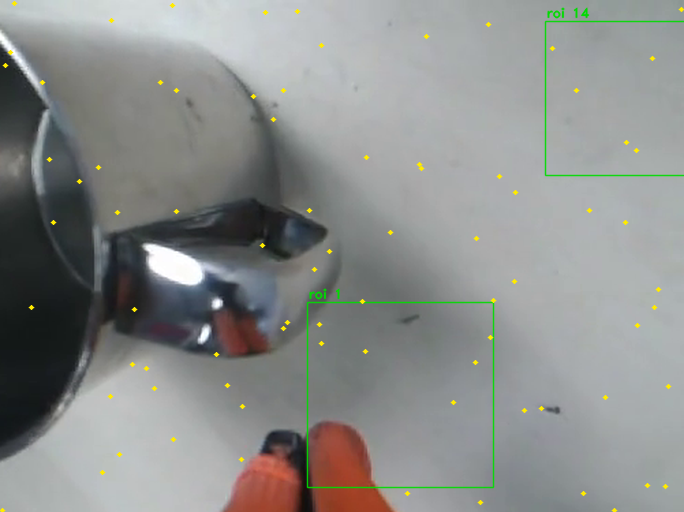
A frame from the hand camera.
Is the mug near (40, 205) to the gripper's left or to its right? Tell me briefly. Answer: Left, I think.
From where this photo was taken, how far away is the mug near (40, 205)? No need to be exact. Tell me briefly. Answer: Somewhere near 0.19 meters.
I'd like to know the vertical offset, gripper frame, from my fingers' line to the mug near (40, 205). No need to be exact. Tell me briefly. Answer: 0.03 meters up in the tool frame.
